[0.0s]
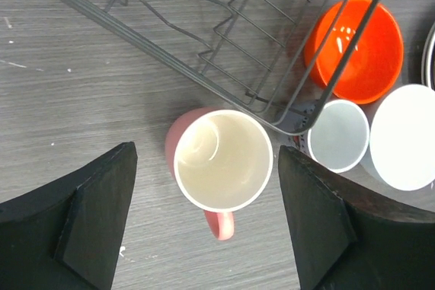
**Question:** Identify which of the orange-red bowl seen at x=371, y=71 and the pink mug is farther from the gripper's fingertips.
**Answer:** orange-red bowl

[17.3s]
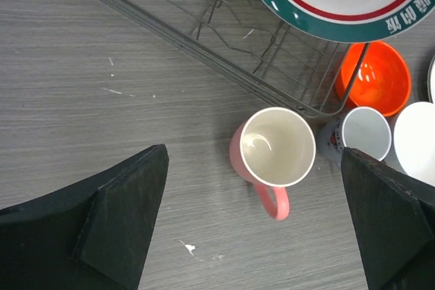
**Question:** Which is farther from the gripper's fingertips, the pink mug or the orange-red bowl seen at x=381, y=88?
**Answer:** orange-red bowl

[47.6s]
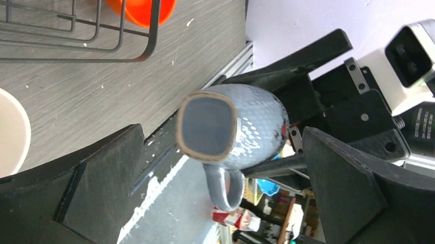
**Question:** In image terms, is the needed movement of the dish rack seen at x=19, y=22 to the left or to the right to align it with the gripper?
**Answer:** right

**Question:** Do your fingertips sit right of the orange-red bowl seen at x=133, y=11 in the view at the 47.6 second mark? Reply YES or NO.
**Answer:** YES

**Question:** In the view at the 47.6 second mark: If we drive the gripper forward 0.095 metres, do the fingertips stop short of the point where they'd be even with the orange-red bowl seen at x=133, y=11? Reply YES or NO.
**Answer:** YES

